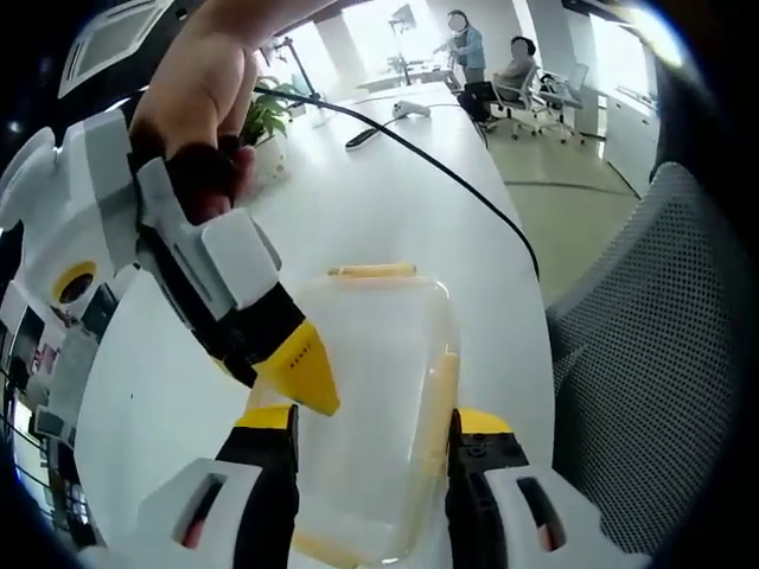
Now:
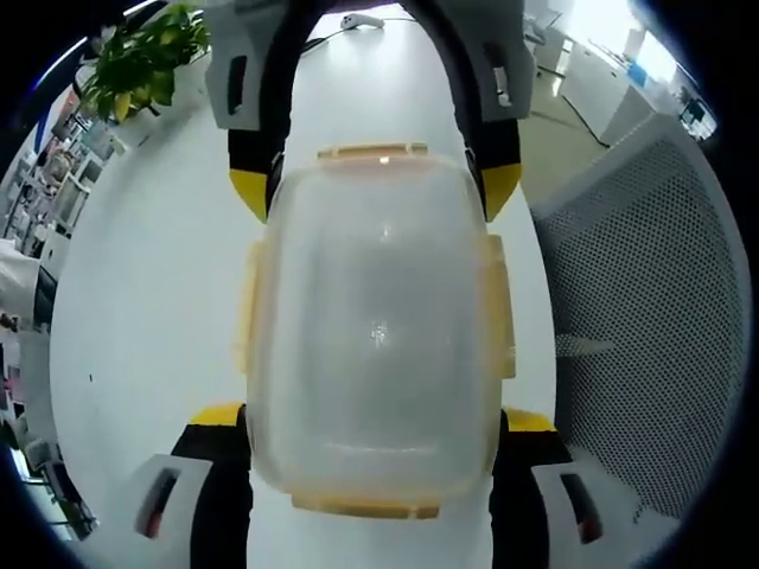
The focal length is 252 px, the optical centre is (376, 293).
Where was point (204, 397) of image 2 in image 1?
hidden
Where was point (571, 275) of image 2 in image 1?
[585, 377]
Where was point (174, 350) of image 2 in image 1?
[213, 402]
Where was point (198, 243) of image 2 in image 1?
hidden
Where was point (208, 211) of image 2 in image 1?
hidden
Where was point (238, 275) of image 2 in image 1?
hidden
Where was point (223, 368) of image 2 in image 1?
hidden
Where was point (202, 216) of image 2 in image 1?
hidden
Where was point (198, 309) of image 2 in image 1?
hidden
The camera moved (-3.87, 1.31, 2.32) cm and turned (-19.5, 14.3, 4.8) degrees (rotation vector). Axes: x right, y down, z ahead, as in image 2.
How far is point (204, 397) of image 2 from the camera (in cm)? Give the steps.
In image 1: hidden, so can't triangulate
Depth ≈ 16.6 cm
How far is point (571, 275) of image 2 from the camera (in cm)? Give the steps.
In image 1: (585, 377)
Lens distortion: too large to triangulate
Depth ≈ 17.1 cm
